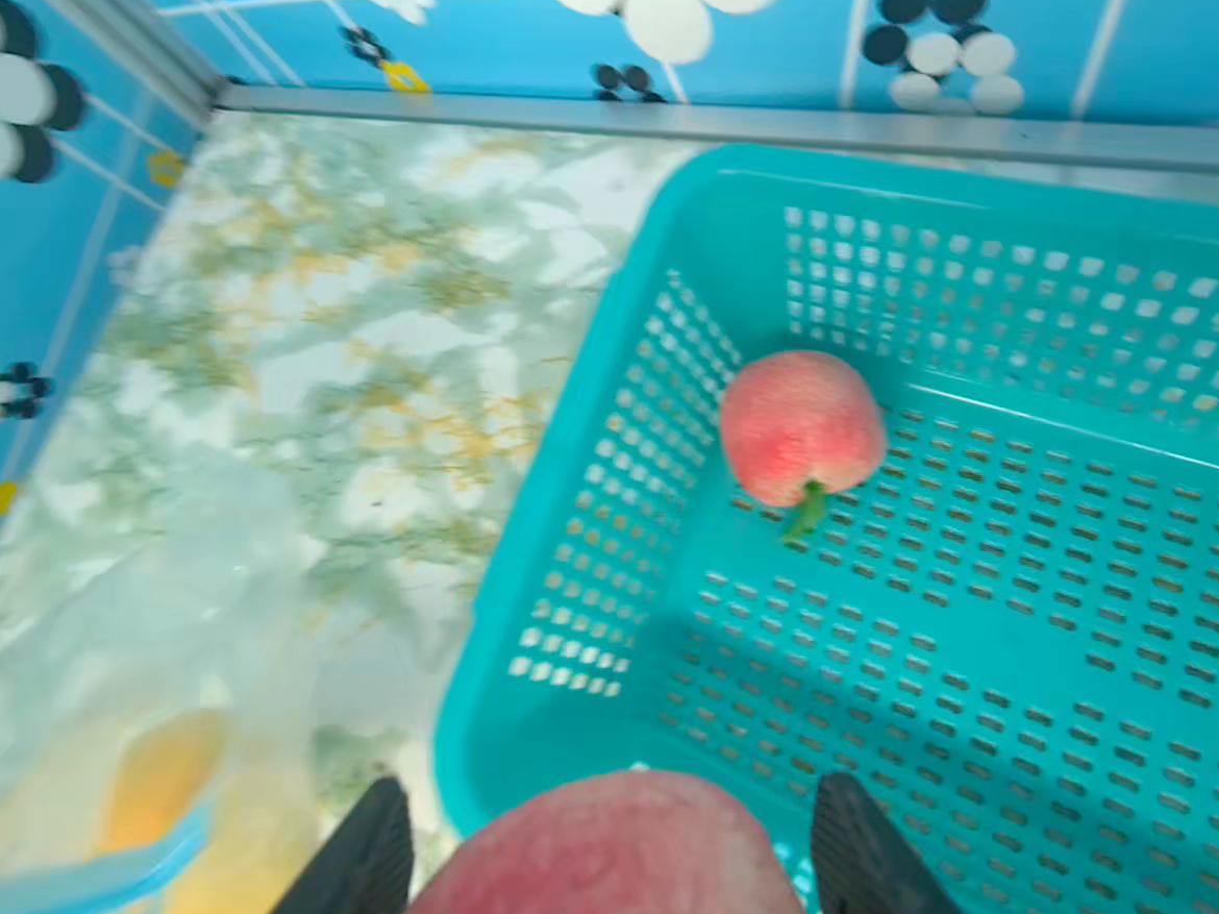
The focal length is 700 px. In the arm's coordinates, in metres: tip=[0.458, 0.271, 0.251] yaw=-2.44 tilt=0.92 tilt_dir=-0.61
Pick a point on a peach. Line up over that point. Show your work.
Peach: at (600, 910)
Where the gripper would land: (593, 817)
Gap right in the picture ≈ 0.011 m
Gap up in the picture ≈ -0.004 m
Picture right, in the arm's axes = (cos(yaw), sin(yaw)) = (cos(-2.44), sin(-2.44)) = (-0.764, -0.645)
Picture up, in the arm's axes = (-sin(yaw), cos(yaw)) = (0.645, -0.764)
Move = gap right × picture right + gap up × picture up = 0.011 × (-0.764, -0.645) + (-0.004) × (0.645, -0.764) = (-0.011, -0.004) m
Target = tip + move = (0.458, 0.271) + (-0.011, -0.004) = (0.447, 0.267) m
Length of the move = √((-0.011)² + (-0.004)²) = 0.012 m
Lined up already (within 0.02 m)? 0.012 < 0.02, so yes
